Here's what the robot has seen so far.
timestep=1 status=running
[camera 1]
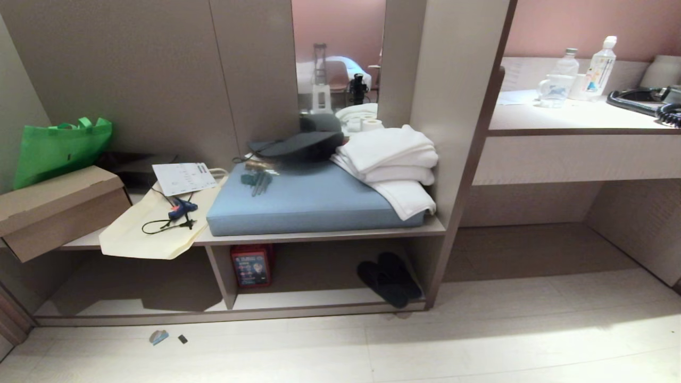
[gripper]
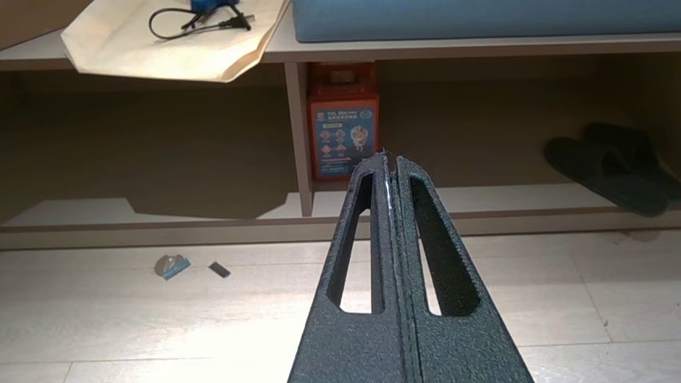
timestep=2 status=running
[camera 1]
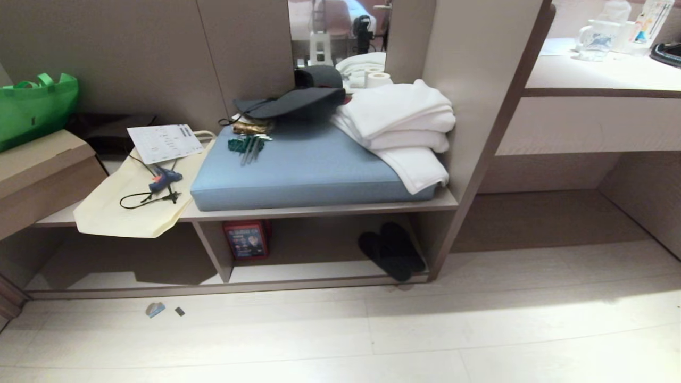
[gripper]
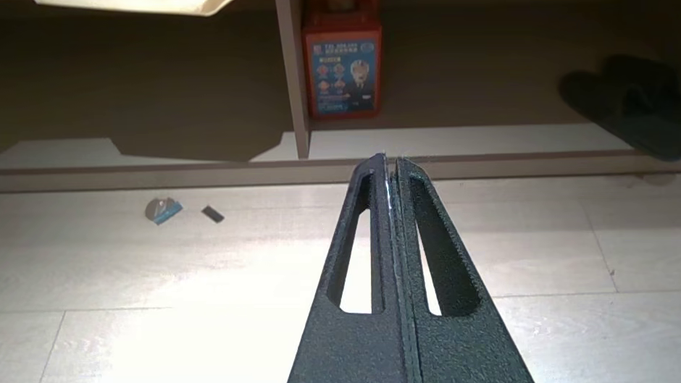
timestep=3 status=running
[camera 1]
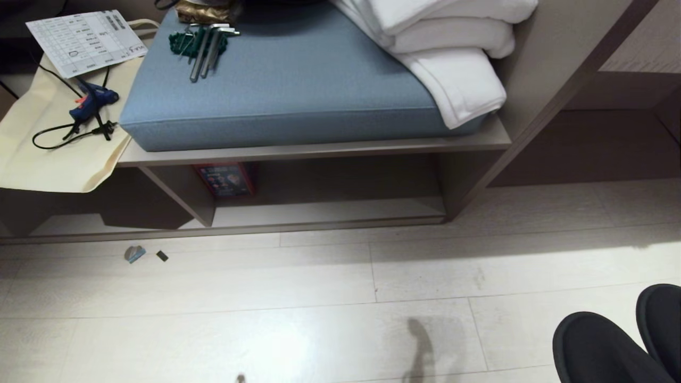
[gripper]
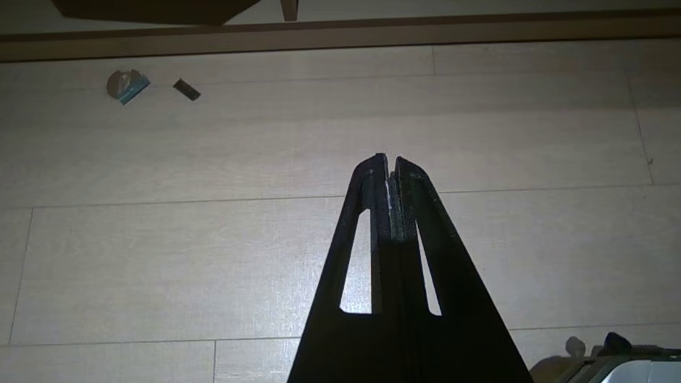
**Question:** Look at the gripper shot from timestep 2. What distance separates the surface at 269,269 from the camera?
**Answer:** 82.9 cm

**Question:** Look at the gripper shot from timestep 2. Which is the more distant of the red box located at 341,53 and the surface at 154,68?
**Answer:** the surface at 154,68

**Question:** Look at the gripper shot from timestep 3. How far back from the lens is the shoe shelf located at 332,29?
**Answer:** 72.3 cm

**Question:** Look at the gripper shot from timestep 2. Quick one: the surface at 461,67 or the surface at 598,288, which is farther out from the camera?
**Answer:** the surface at 461,67

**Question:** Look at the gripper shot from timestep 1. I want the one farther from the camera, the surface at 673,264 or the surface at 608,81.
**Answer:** the surface at 608,81

